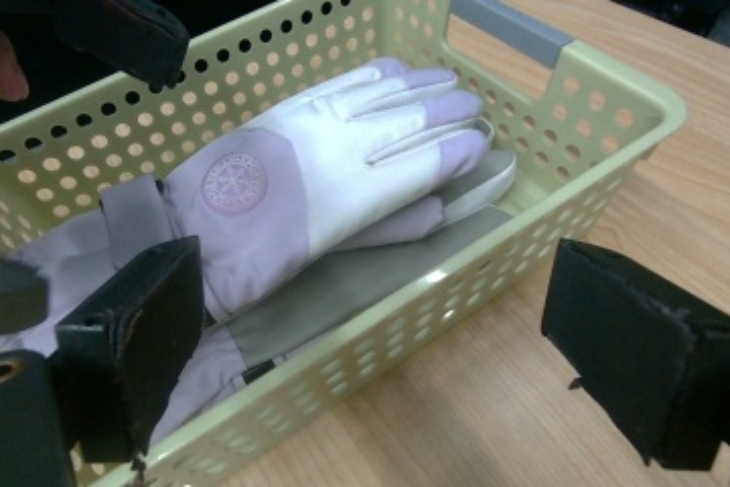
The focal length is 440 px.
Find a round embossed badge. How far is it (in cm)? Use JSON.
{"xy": [236, 179], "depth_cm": 20.3}
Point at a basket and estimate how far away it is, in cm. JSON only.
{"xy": [122, 128], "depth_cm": 26.7}
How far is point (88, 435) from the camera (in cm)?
6.5
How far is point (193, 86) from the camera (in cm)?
27.3
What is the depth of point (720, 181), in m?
0.249
